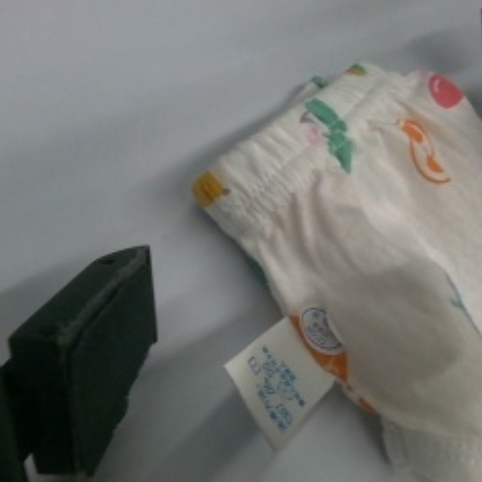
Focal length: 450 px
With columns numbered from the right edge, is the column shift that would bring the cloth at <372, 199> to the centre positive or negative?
Positive
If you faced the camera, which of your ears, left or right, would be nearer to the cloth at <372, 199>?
Left
